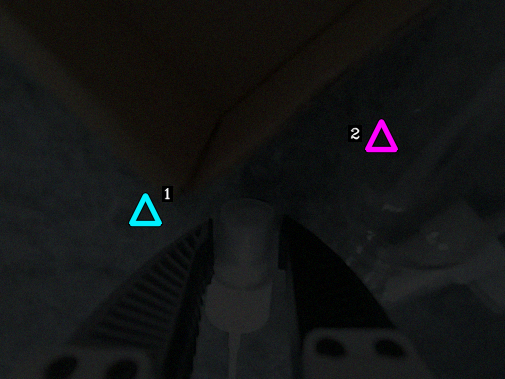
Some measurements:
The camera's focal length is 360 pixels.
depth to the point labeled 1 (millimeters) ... 129
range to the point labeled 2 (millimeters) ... 116
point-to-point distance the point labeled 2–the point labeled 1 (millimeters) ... 85
